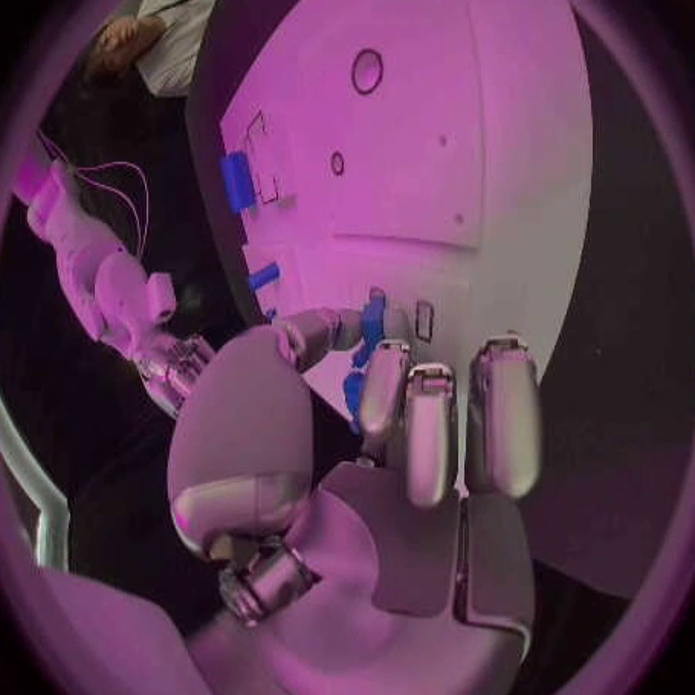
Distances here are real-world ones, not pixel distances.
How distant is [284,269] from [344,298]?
0.091 meters

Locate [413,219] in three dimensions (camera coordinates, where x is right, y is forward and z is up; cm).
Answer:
(3.5, 10.0, 5.6)

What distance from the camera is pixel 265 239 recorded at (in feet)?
0.812

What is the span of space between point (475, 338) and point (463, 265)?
35 millimetres

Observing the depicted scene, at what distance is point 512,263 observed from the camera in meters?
0.077

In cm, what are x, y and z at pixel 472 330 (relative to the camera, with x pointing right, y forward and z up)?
(7.2, 10.6, 0.8)

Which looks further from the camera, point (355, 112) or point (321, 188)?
point (321, 188)

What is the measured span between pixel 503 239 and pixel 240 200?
0.879 ft

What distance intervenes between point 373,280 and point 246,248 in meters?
0.245

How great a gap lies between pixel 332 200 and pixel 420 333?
9.9 centimetres

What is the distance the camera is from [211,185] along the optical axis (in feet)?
1.146

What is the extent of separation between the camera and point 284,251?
0.697ft

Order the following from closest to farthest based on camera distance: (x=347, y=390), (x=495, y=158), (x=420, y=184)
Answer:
(x=495, y=158)
(x=420, y=184)
(x=347, y=390)

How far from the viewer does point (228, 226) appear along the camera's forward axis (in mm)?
356

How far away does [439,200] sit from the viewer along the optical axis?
3.40 inches

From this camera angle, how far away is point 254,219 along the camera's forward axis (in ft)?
0.822

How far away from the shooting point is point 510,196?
6.5cm

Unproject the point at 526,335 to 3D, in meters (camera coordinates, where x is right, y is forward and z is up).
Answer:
(0.094, 0.085, 0.005)

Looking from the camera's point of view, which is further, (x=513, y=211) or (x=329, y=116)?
(x=329, y=116)

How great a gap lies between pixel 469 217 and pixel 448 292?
0.120 ft

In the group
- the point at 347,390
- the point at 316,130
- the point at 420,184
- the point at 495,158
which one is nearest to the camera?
the point at 495,158

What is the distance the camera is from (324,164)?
0.412ft

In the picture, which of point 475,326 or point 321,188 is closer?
point 475,326
